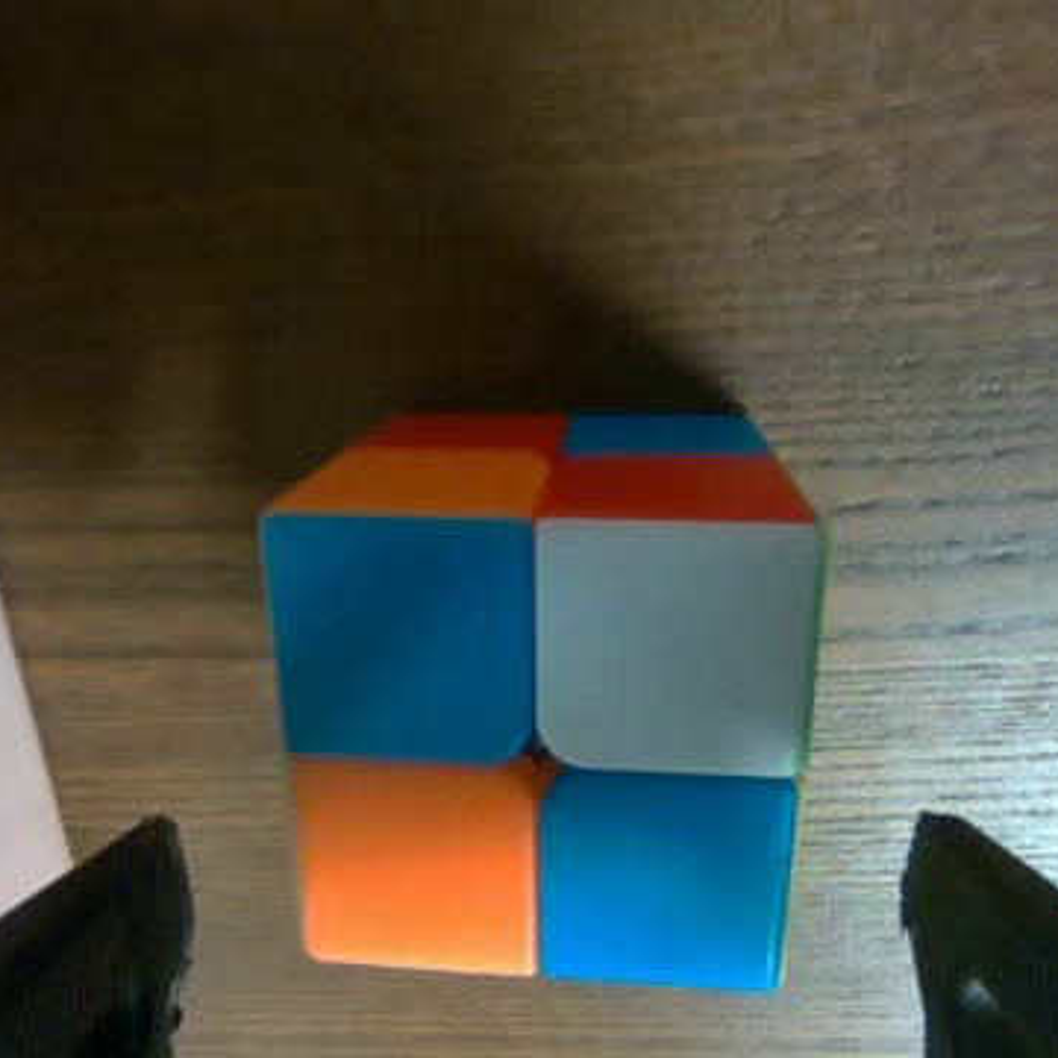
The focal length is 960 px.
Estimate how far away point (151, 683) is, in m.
0.151
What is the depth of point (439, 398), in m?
0.133
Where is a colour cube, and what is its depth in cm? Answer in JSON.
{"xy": [548, 571], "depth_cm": 8.2}
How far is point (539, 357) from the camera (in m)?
0.130
